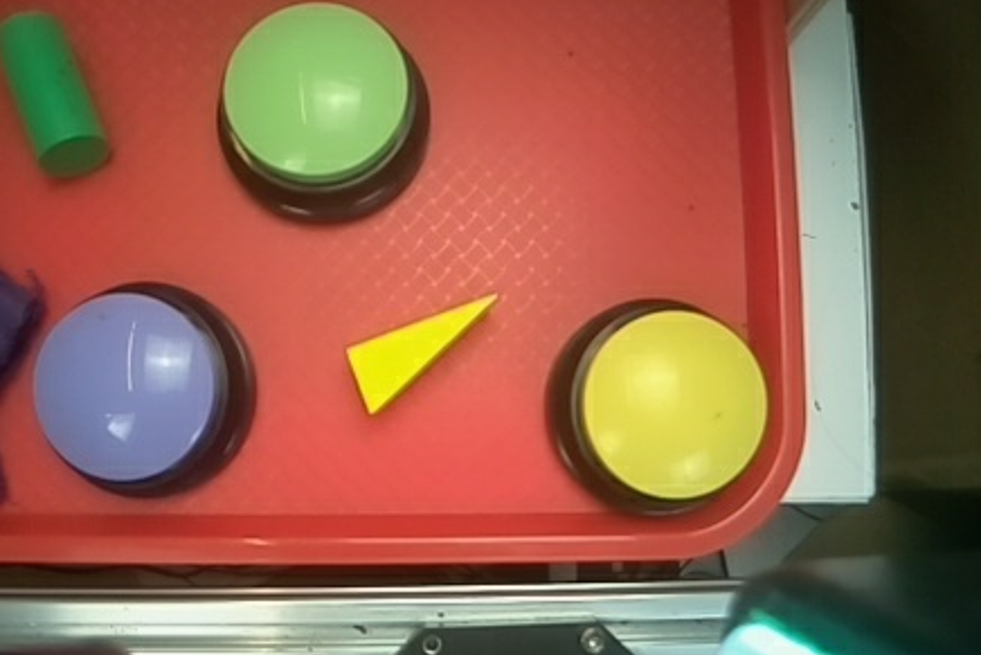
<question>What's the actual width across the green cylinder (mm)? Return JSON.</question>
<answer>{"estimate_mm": 28}</answer>
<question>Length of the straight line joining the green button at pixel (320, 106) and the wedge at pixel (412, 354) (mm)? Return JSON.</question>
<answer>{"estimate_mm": 95}</answer>
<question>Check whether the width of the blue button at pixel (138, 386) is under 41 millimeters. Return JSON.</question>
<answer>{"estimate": false}</answer>
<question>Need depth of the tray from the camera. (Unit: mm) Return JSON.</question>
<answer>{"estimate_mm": 305}</answer>
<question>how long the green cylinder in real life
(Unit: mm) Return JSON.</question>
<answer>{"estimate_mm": 66}</answer>
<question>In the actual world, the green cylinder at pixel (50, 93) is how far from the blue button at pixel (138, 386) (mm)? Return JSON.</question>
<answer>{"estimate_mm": 121}</answer>
